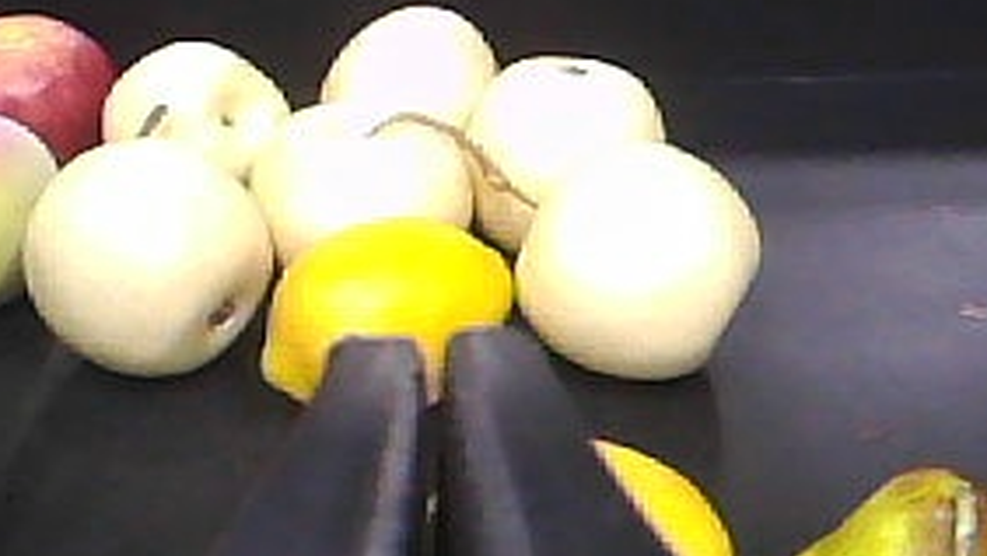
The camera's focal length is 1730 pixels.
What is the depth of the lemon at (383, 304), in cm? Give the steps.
Physical span ≈ 8.3 cm
Endpoints: (272, 319), (511, 287)
Span in the image = √((511 − 272)² + (319 − 287)²) = 241 px
Depth = focal length × physical span / span in the image = 1730 × 8.3 / 241 = 59.6 cm
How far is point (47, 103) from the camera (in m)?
0.722
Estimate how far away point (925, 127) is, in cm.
77.9
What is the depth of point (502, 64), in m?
0.838
